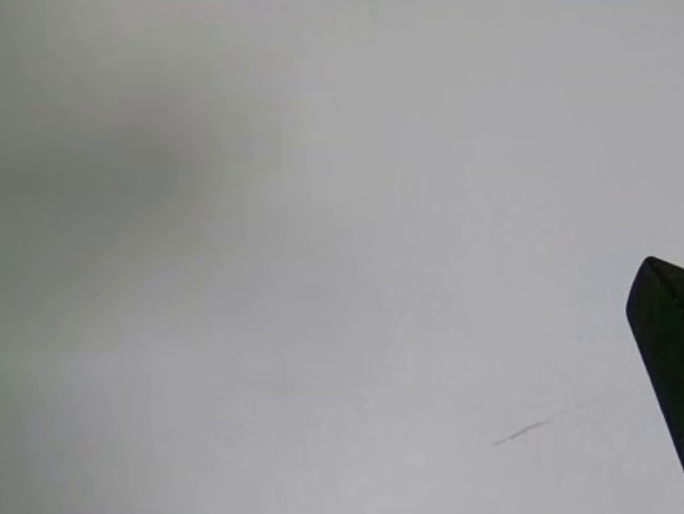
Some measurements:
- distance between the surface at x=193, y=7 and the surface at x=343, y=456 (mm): 169
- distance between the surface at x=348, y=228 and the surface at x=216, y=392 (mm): 76
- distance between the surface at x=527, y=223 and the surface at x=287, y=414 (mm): 112
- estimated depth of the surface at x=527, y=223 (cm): 33.4
